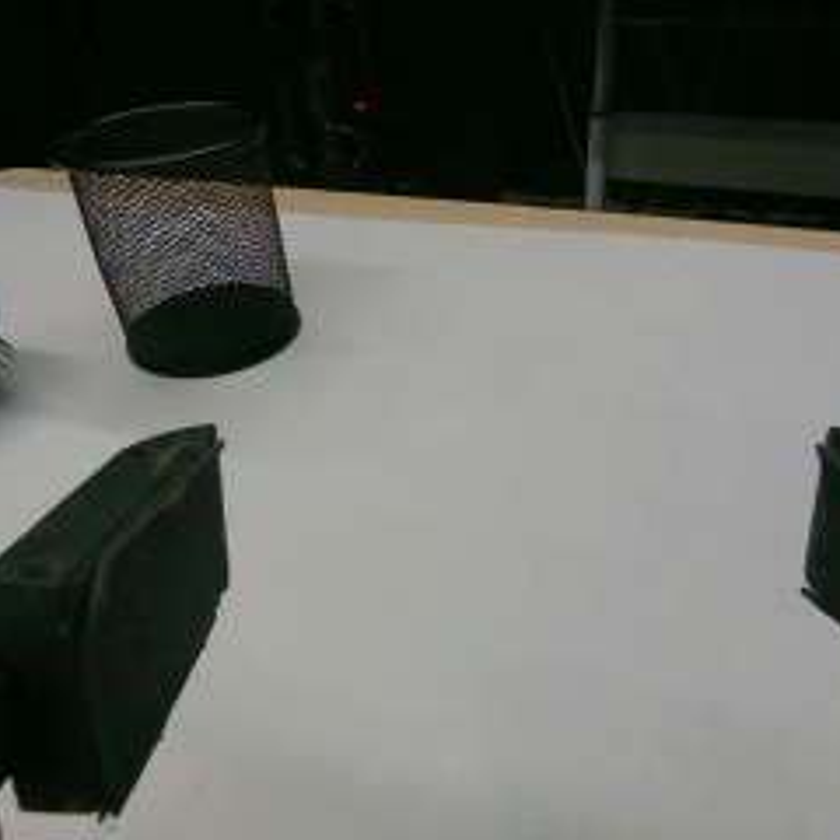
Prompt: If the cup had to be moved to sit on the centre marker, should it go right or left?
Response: right

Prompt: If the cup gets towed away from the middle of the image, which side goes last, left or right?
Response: right

